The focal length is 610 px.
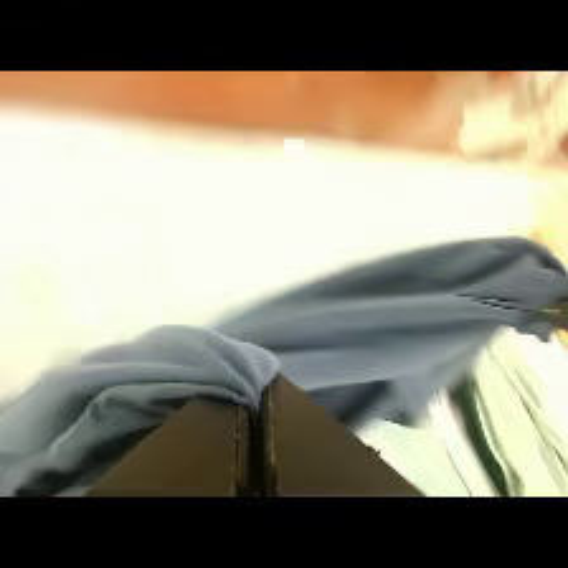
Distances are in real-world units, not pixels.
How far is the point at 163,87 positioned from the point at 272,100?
231mm

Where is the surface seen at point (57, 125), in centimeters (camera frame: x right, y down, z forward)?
(-23.7, -19.2, 69.4)

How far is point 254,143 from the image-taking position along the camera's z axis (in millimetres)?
944

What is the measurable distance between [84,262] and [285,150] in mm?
466

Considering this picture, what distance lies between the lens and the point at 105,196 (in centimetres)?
68.9

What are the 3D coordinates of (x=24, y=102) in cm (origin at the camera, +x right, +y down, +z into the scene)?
(-26.5, -21.1, 67.1)

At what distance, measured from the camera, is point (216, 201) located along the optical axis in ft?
2.69

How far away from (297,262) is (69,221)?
34.9 centimetres

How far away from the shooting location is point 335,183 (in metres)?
1.05

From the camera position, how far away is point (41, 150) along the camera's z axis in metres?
0.65

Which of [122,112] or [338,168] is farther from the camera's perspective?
[338,168]

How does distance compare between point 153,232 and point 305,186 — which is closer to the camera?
point 153,232

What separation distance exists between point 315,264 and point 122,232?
0.32 metres

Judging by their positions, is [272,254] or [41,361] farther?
[272,254]

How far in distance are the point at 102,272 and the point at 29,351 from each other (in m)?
0.12

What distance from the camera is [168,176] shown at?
0.78 meters

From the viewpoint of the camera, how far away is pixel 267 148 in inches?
37.91

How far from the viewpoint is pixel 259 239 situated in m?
0.85

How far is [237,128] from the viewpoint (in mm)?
934

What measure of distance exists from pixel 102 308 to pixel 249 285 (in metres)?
0.22

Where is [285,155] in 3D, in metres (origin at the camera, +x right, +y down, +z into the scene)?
(0.033, -0.224, 0.987)

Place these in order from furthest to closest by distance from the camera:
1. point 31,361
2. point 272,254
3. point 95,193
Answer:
point 272,254 → point 95,193 → point 31,361

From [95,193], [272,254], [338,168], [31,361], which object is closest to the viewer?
[31,361]
